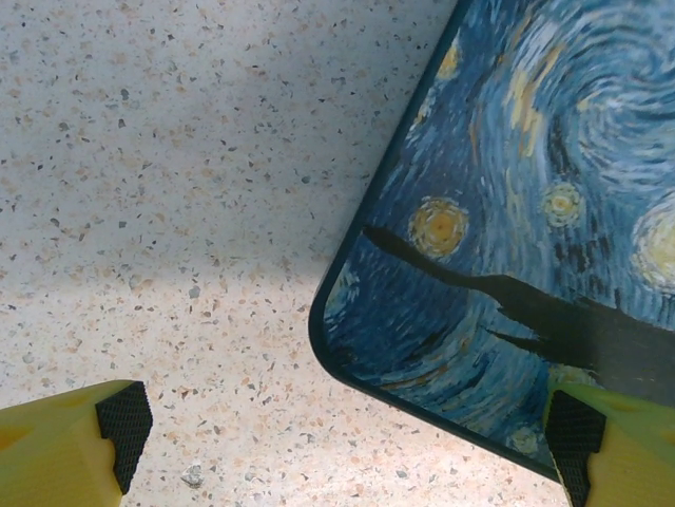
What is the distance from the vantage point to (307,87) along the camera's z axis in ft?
0.552

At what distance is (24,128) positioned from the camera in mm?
160

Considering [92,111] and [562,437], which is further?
[92,111]

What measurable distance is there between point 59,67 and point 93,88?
0.016m

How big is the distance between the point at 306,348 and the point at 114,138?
11.3 cm

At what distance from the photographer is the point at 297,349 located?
6.43 inches

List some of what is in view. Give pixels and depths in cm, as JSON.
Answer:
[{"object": "speckled bench", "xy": [158, 158], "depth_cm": 16.3}]

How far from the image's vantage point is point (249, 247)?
0.164 metres

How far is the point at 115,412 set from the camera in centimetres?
8.2

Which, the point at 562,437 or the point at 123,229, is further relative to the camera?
the point at 123,229

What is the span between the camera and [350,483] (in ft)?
0.532

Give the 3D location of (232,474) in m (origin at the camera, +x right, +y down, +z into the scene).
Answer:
(-0.041, 0.087, 0.159)

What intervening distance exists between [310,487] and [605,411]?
0.123 metres

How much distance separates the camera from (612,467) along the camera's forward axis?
0.071 m

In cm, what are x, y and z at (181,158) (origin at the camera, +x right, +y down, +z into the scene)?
(-6.2, -3.7, 16.3)

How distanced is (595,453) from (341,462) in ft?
0.355

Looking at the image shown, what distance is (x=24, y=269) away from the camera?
0.157 meters
